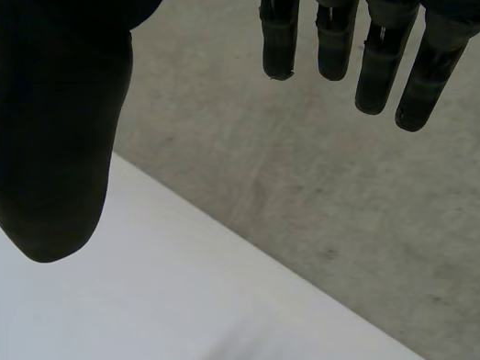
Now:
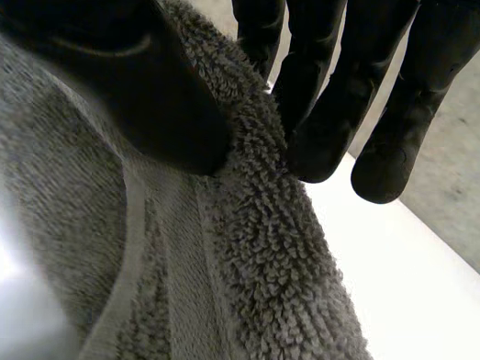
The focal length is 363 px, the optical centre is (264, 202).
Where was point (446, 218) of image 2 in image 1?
[327, 275]
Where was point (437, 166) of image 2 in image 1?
[309, 232]
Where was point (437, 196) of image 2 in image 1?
[315, 257]
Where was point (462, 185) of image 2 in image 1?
[332, 246]
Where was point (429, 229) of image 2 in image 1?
[317, 287]
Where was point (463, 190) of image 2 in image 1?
[334, 249]
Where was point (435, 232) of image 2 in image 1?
[322, 290]
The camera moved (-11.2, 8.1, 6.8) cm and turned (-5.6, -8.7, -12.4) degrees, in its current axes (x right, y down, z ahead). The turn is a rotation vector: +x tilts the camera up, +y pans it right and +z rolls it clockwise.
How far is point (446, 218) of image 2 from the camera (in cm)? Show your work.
Same point in image 1: (327, 275)
Lens distortion: small
Corrected for the turn = (327, 275) rotated by (5.6, 8.7, 12.4) degrees = (370, 259)
Disparity in x = 370 - 446 = -76 px
Pixels from centre = 370 - 264 = 106 px
Depth = (focal length · move right - pixels from centre · move ahead) / disparity = (363 · (-11.2) - 106 · 6.8) / (-76) = (-4065.6 - 720.8) / (-76) = -4786.4 / (-76) = 63.0 cm
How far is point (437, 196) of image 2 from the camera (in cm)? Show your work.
Same point in image 1: (315, 257)
Lens distortion: small
Corrected for the turn = (315, 257) rotated by (5.6, 8.7, 12.4) degrees = (362, 238)
Disparity in x = 362 - 437 = -75 px
Pixels from centre = 362 - 264 = 98 px
Depth = (focal length · move right - pixels from centre · move ahead) / disparity = (363 · (-11.2) - 98 · 6.8) / (-75) = (-4065.6 - 666.4) / (-75) = -4732 / (-75) = 63.1 cm
